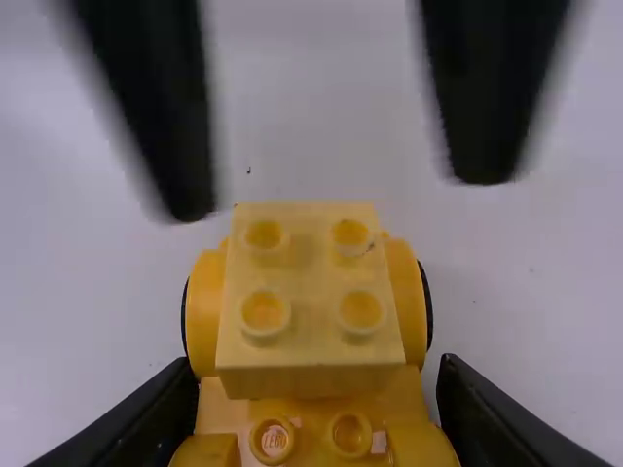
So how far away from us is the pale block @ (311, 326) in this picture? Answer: 7.2cm
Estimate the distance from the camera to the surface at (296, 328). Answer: 7.2cm
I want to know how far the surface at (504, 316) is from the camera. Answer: 11.4cm
